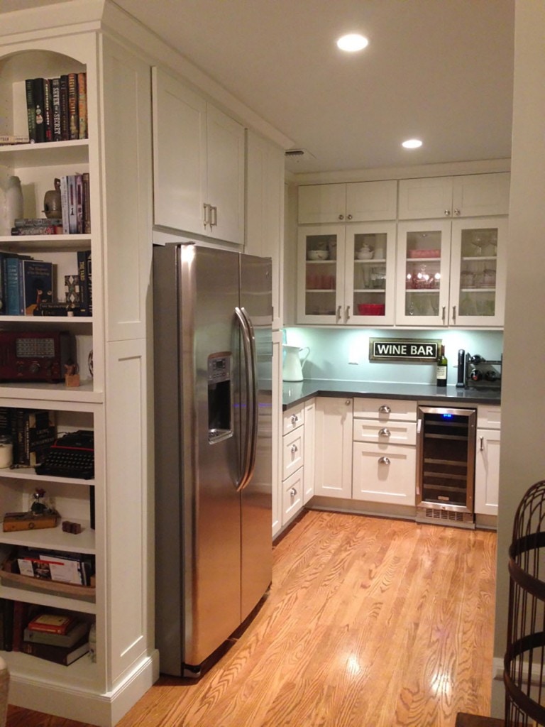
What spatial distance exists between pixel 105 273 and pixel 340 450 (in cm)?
280

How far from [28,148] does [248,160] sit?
137 centimetres

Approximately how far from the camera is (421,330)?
15.7ft

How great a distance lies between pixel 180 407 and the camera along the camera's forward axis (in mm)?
2459

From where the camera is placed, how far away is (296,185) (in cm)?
480

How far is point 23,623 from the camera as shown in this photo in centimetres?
248

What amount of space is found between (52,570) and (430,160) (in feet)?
11.7

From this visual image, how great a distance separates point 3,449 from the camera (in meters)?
2.38

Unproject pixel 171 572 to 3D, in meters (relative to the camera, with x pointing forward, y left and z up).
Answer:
(2.53, 0.42, -0.86)

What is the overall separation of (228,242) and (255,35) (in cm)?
104

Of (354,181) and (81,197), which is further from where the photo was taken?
(354,181)

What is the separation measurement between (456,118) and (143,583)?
2.85m

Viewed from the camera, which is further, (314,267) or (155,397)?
(314,267)

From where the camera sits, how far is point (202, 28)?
2.26 m

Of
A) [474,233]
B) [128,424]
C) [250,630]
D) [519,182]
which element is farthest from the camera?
[474,233]

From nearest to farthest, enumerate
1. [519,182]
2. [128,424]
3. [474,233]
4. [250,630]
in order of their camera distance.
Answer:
[519,182], [128,424], [250,630], [474,233]

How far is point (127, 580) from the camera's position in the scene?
2344 mm

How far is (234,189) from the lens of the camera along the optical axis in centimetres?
314

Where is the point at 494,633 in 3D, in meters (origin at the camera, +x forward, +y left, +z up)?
(1.98, -0.72, -0.87)

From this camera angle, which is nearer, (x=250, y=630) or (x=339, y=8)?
(x=339, y=8)

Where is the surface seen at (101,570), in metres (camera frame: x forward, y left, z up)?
(2.23, 0.62, -0.75)

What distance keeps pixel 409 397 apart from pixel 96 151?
2.89 m

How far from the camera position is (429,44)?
7.82 ft
